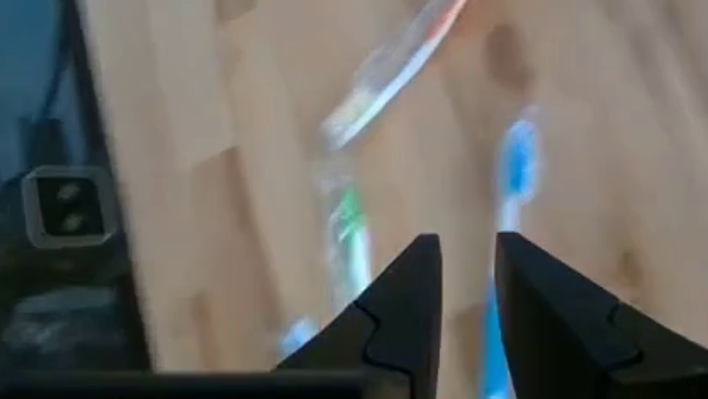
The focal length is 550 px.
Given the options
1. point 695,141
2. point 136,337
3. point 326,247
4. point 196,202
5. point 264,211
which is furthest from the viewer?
point 136,337

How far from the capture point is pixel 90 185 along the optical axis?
348mm

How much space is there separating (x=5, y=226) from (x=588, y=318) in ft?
1.109

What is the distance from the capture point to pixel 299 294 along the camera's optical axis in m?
0.295

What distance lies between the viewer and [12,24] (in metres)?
0.388

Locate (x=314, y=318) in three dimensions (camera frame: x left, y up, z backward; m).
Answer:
(0.019, -0.060, -0.291)

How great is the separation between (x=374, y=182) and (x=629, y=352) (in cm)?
21.8

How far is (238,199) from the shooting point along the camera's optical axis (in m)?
0.316

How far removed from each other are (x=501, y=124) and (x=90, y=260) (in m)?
0.248

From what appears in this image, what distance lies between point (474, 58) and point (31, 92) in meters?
0.284

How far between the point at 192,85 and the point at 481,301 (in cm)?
21.0

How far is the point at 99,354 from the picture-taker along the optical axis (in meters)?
0.350

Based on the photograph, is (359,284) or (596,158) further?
(359,284)

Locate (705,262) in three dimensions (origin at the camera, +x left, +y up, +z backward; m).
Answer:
(-0.137, -0.025, -0.200)

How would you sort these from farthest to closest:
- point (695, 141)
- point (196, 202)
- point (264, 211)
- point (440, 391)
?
point (196, 202) > point (264, 211) > point (440, 391) > point (695, 141)

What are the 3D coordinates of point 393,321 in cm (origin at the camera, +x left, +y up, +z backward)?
(-0.5, -1.5, -6.9)

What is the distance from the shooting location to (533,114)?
23.3 cm

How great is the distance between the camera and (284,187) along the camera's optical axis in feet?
0.988

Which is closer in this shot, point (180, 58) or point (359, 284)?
point (359, 284)

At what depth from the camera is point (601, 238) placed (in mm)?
219

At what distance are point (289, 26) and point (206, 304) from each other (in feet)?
0.534

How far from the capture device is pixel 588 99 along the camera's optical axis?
22.2 centimetres

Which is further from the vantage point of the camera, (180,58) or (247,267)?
(180,58)
